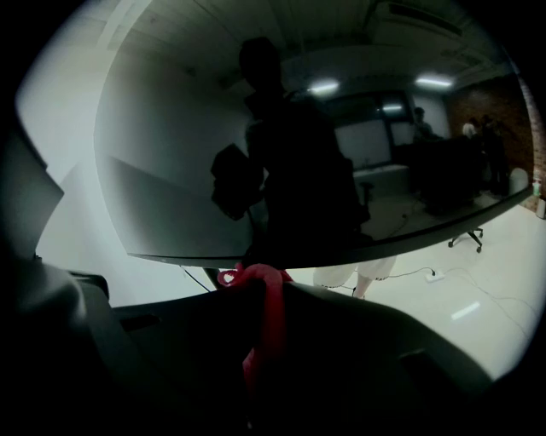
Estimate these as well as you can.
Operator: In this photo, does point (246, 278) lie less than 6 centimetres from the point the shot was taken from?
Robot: no
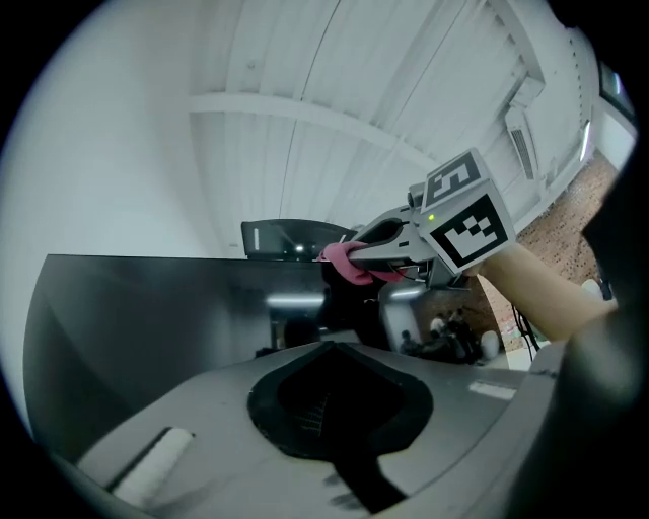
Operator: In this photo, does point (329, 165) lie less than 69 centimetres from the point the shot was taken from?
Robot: no
